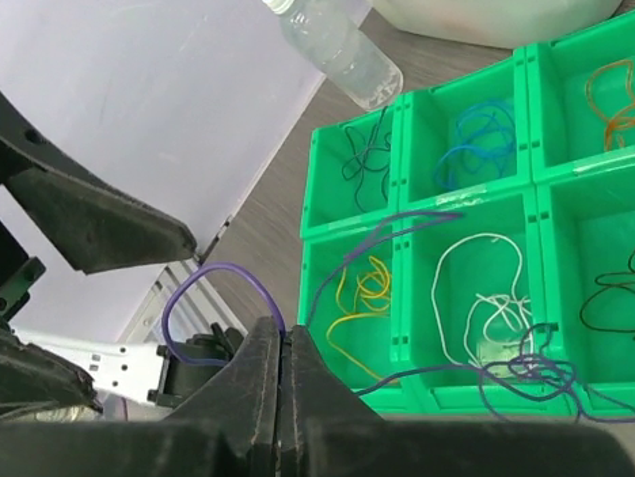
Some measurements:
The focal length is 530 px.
How far is the point at column 83, row 222 from the point at column 135, row 348, in millimeters? No need to be exact.
Answer: 343
What's the range from the camera to the point at column 139, row 128, in millimeters? No need to be exact.
Answer: 728
How much farther into the scene does the point at column 135, row 348 lie than the point at column 21, row 347, in millimeters? No need to be exact.
Answer: 374
What distance is the point at column 364, row 222 from the camera at, in millimeters? No need to be exact.
Answer: 521
Please determine how far apart the point at column 544, row 12 and the point at column 139, row 128 are. Report lengths in millimeters. No need to be exact.
Answer: 509
